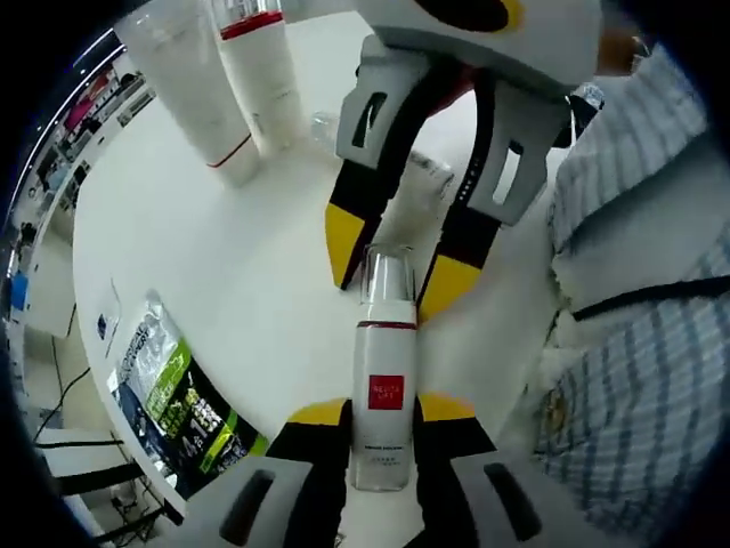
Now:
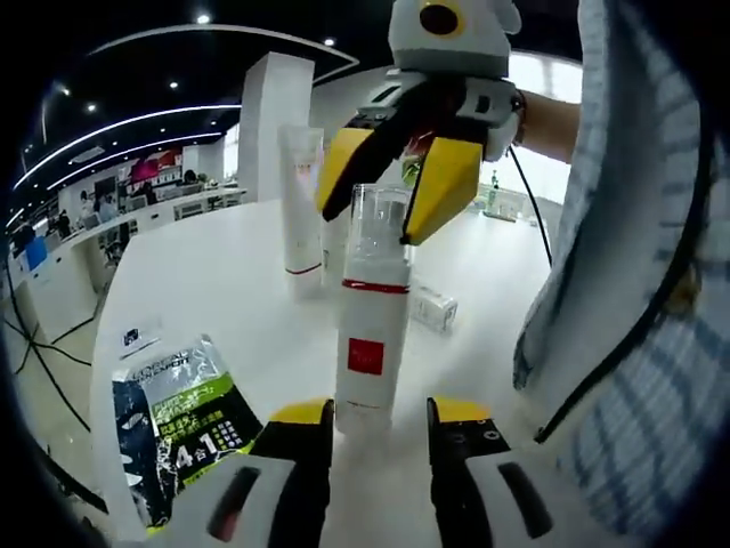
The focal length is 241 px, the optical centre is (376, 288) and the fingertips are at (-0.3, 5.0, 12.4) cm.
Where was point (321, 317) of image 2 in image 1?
[263, 205]
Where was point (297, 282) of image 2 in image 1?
[225, 171]
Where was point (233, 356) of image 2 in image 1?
[182, 310]
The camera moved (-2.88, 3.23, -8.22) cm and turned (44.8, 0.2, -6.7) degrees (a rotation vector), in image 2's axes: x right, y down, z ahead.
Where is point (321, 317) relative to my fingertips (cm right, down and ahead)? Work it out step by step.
In image 1: (263, 205)
Lens distortion: too large to triangulate
Estimated depth ≈ 23.1 cm
Right of the camera ≈ -5.4 cm
Down from the camera ≈ 2.9 cm
From the fingertips = (right, down, depth) - fingertips = (-5.4, 2.9, 23.1) - (-0.3, 5.0, 12.4) = (-5.1, -2.1, 10.7) cm
Is that point where the fingertips would close? no
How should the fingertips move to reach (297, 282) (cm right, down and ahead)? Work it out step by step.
In image 1: (225, 171)
Lens distortion: too large to triangulate
Estimated depth ≈ 25.2 cm
Right of the camera ≈ -8.6 cm
Down from the camera ≈ -0.6 cm
From the fingertips = (right, down, depth) - fingertips = (-8.6, -0.6, 25.2) - (-0.3, 5.0, 12.4) = (-8.3, -5.6, 12.8) cm
Is that point where the fingertips would close? no
